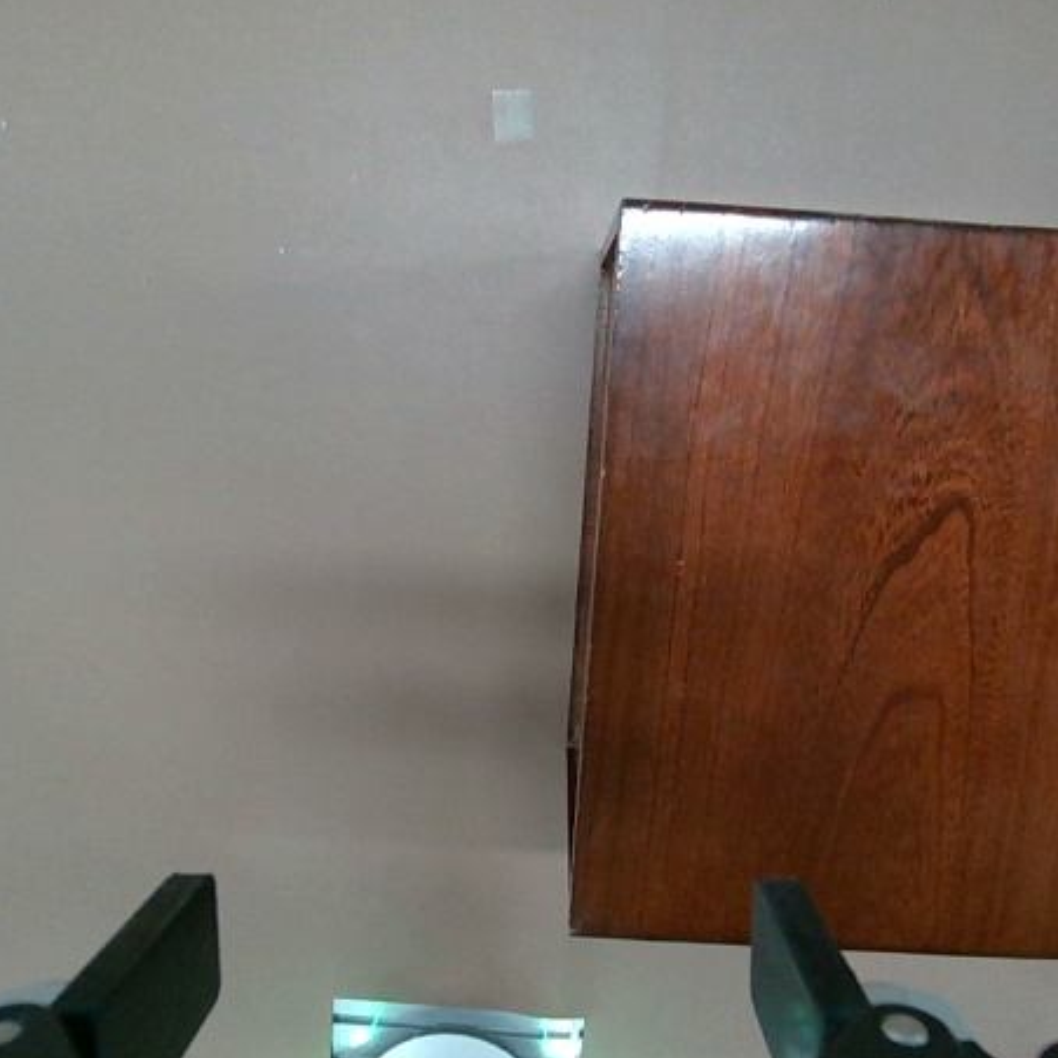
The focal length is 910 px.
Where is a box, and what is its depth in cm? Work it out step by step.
Pixel: (864, 578)
Endpoints: (867, 949), (919, 221)
Size in pixels = sqrt((919 - 867)^2 + (949 - 221)^2) = 730 px
Physical size ≈ 33.9 cm
Distance from the camera = focal length * physical size / size in pixels = 910 * 33.9 / 730 = 42.3 cm
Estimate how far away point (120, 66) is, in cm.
54.9
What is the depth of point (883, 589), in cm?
40.6
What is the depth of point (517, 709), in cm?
64.1
